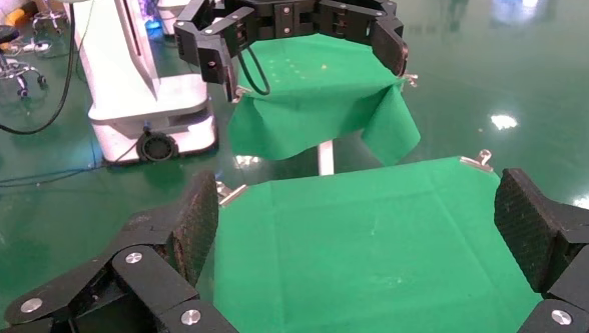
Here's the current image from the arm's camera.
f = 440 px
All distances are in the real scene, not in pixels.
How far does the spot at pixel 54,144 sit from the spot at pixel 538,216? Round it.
My estimate is 2.6 m.
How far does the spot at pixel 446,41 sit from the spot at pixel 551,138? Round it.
My estimate is 1.2 m.
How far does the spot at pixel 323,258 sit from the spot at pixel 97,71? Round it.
My estimate is 1.6 m.
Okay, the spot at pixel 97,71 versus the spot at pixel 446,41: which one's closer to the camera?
The nearer one is the spot at pixel 97,71.
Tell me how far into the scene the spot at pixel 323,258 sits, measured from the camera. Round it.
I'd say 0.7 m.
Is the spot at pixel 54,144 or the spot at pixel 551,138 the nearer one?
Looks like the spot at pixel 551,138.
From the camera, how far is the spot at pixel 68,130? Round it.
That's 2.5 m.
